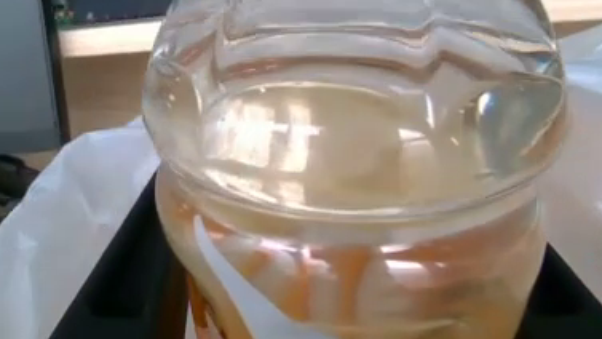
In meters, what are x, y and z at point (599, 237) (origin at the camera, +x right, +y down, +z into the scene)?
(0.131, 0.030, 0.236)

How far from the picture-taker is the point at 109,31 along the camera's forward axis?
0.350 metres

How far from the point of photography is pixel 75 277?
0.489 ft

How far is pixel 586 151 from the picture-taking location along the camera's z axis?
0.685 feet

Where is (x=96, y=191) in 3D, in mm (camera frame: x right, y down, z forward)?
(-64, 7, 163)

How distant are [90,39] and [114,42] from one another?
0.020m

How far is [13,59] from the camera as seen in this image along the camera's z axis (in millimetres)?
349

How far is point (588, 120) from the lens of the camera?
195mm

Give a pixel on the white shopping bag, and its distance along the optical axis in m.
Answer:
(74, 259), 0.150 m

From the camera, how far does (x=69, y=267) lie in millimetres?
148

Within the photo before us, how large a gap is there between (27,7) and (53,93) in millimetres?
59

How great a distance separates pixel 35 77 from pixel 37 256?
0.250 meters

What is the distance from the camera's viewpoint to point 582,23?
27.5 centimetres

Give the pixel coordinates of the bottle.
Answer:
(353,131)

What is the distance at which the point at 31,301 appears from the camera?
13.4 cm

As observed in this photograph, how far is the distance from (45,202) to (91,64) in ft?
0.926
